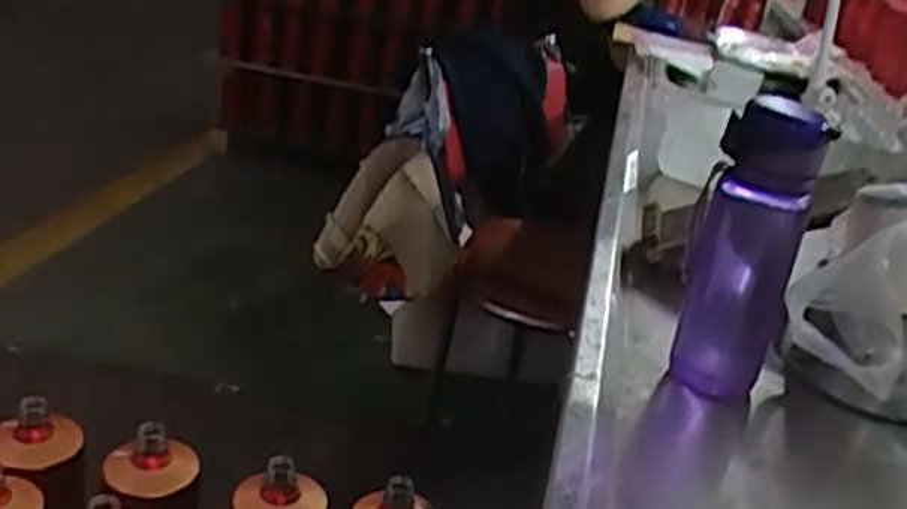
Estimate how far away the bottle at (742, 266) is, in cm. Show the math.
Opposite edges: (790, 98), (698, 393)
Real span ≈ 24.3 cm
Span in the image = sqrt((790 - 698)^2 + (393 - 98)^2) = 309 px
Focal length ≈ 960 px
Depth = focal length * real span / span in the image = 960 * 24.3 / 309 = 75.5 cm
